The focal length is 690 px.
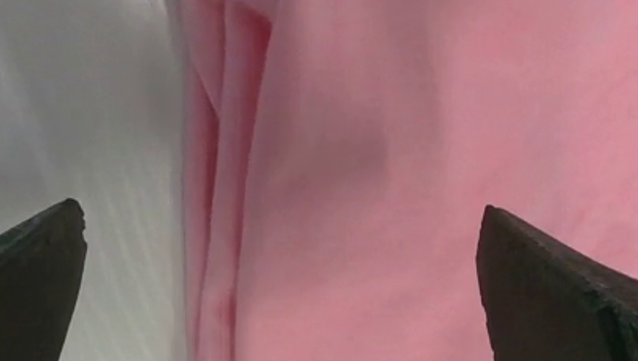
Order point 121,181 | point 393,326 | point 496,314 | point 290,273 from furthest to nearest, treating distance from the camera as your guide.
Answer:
point 393,326 > point 290,273 > point 121,181 > point 496,314

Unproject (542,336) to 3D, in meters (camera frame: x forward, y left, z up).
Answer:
(0.115, -0.036, -0.025)

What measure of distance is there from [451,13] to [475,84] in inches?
0.91

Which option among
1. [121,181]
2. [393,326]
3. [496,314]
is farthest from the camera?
[393,326]

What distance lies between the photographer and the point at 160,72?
0.513ft

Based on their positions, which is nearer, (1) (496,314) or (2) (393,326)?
(1) (496,314)

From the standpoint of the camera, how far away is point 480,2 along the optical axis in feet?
0.585

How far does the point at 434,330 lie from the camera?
21.5 centimetres

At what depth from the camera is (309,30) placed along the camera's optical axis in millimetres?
159

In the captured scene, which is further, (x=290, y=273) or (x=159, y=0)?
(x=290, y=273)

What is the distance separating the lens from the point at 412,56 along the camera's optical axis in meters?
0.176

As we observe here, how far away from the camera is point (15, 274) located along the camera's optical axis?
107 millimetres

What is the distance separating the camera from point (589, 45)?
0.206 meters

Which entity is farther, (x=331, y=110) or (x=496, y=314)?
(x=331, y=110)

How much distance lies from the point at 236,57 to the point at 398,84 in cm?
4.4

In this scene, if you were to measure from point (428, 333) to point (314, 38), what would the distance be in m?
0.103

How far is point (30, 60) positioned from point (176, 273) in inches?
2.65

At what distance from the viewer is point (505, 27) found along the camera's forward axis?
7.33 inches

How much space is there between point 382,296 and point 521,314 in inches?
3.14

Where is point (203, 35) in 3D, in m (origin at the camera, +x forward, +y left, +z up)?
(0.155, 0.027, 0.034)

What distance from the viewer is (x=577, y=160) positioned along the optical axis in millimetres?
224

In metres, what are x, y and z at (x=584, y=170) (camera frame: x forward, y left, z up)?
(0.228, -0.087, 0.004)

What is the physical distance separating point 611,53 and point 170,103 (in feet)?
0.450
